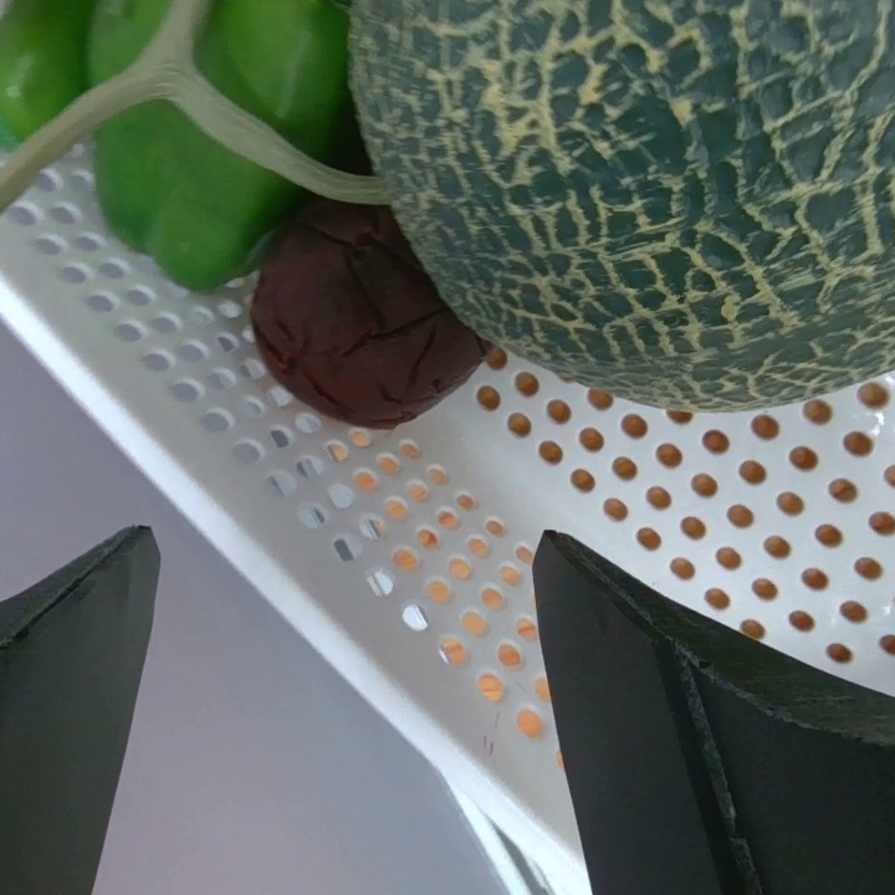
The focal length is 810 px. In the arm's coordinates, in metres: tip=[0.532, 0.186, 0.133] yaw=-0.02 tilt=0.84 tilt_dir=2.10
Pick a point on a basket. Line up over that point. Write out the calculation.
Basket: pixel (889, 520)
Where the gripper would land: (526, 463)
Offset right in the image ≈ 0.092 m
Offset up in the image ≈ -0.005 m
Image right, in the arm's axes = (cos(yaw), sin(yaw)) = (cos(-0.02), sin(-0.02)) = (1.000, -0.020)
Image up, in the arm's axes = (-sin(yaw), cos(yaw)) = (0.020, 1.000)
Move = offset right * image right + offset up * image up = 0.092 * (1.000, -0.020) + (-0.005) * (0.020, 1.000) = (0.092, -0.007) m
Target = tip + move = (0.532, 0.186) + (0.092, -0.007) = (0.624, 0.179) m
Length of the move = sqrt(0.092^2 + (-0.007)^2) = 0.092 m
Already lined up (within 0.02 m)? 0.092 >= 0.02, so no
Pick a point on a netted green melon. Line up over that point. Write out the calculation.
Netted green melon: pixel (729, 190)
Where the gripper would land: (526, 463)
Offset right in the image ≈ 0.060 m
Offset up in the image ≈ 0.061 m
Image right, in the arm's axes = (cos(yaw), sin(yaw)) = (cos(-0.02), sin(-0.02)) = (1.000, -0.020)
Image up, in the arm's axes = (-sin(yaw), cos(yaw)) = (0.020, 1.000)
Move = offset right * image right + offset up * image up = 0.060 * (1.000, -0.020) + 0.061 * (0.020, 1.000) = (0.061, 0.060) m
Target = tip + move = (0.532, 0.186) + (0.061, 0.060) = (0.593, 0.246) m
Length of the move = sqrt(0.061^2 + 0.060^2) = 0.086 m
Already lined up (within 0.02 m)? 0.086 >= 0.02, so no
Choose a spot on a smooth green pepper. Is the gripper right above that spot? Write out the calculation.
Smooth green pepper: pixel (26, 78)
Where the gripper would land: (526, 463)
Offset right in the image ≈ -0.111 m
Offset up in the image ≈ 0.102 m
Image right, in the arm's axes = (cos(yaw), sin(yaw)) = (cos(-0.02), sin(-0.02)) = (1.000, -0.020)
Image up, in the arm's axes = (-sin(yaw), cos(yaw)) = (0.020, 1.000)
Move = offset right * image right + offset up * image up = -0.111 * (1.000, -0.020) + 0.102 * (0.020, 1.000) = (-0.109, 0.104) m
Target = tip + move = (0.532, 0.186) + (-0.109, 0.104) = (0.423, 0.290) m
Length of the move = sqrt((-0.109)^2 + 0.104^2) = 0.151 m
Lined up (within 0.02 m)? 0.151 >= 0.02, so no
